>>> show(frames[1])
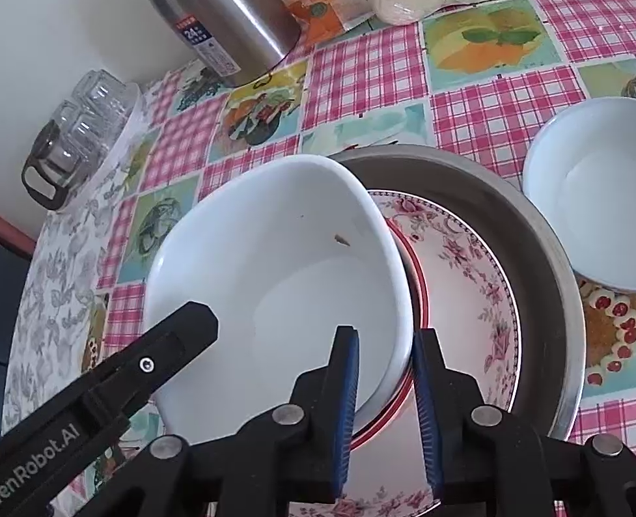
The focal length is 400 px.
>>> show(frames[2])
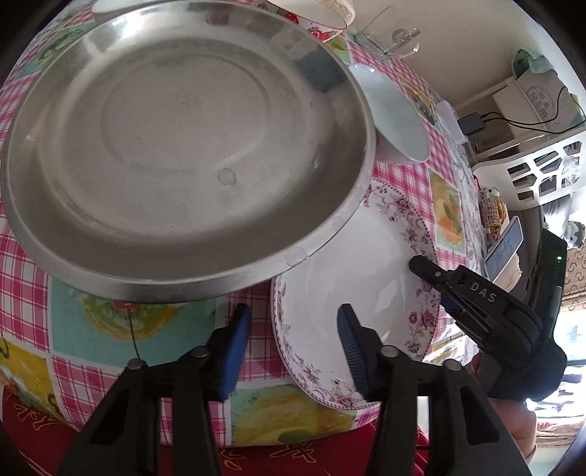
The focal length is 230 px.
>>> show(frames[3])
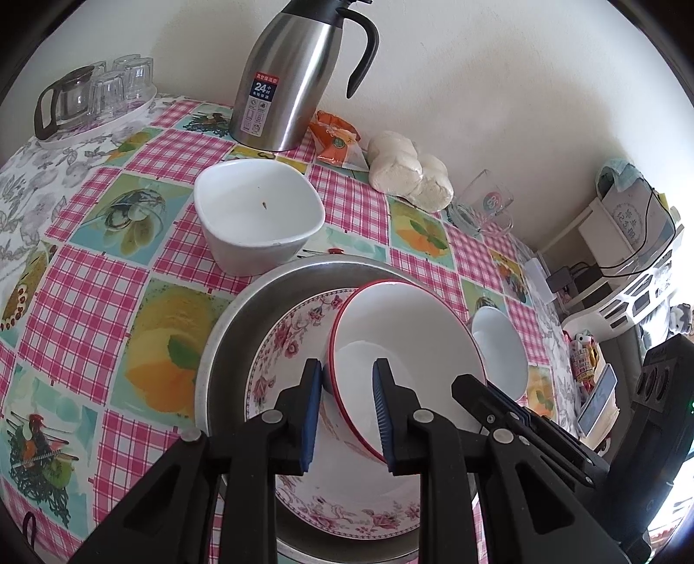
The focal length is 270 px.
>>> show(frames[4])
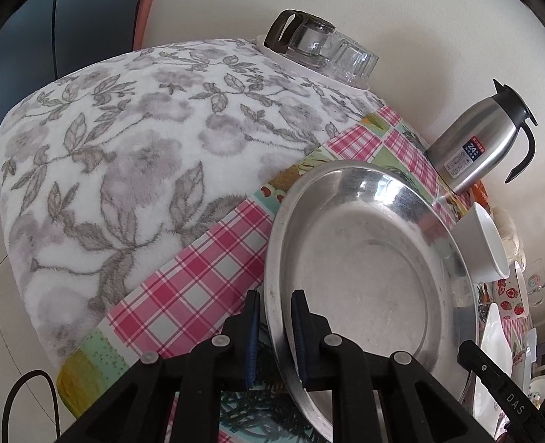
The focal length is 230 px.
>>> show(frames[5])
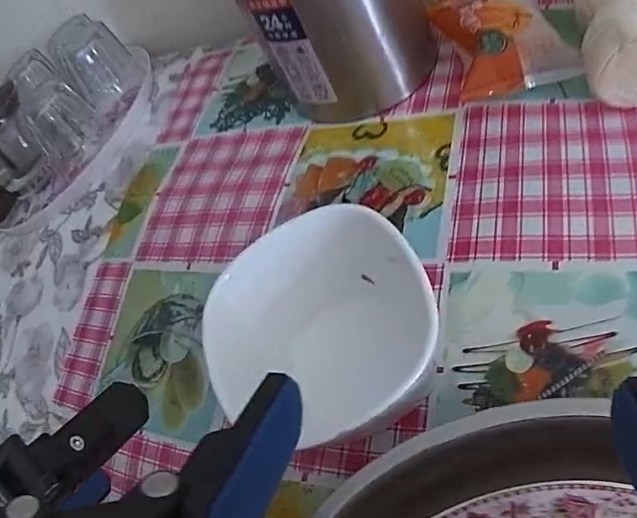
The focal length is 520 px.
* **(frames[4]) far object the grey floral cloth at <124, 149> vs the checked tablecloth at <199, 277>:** The grey floral cloth
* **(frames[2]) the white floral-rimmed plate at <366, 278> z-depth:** 7.0 inches
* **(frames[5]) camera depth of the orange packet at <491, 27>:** 12.2 inches
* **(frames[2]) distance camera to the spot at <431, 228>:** 9.7 inches
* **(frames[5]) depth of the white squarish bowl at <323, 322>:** 11.7 inches
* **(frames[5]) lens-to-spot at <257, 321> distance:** 10.9 inches
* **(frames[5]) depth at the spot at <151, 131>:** 19.5 inches
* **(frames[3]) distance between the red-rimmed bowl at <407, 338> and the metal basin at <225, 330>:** 4.9 inches
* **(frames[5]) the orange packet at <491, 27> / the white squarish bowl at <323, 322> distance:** 8.7 inches
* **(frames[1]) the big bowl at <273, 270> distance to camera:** 7.4 inches
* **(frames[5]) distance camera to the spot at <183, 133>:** 18.4 inches
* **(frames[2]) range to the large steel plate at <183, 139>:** 4.1 inches
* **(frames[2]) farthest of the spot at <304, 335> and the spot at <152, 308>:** The spot at <304, 335>
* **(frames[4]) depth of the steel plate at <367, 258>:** 6.9 inches
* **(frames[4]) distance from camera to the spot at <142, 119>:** 6.8 inches
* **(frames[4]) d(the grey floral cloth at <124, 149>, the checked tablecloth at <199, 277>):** 4.9 inches
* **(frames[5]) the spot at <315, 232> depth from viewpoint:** 10.4 inches
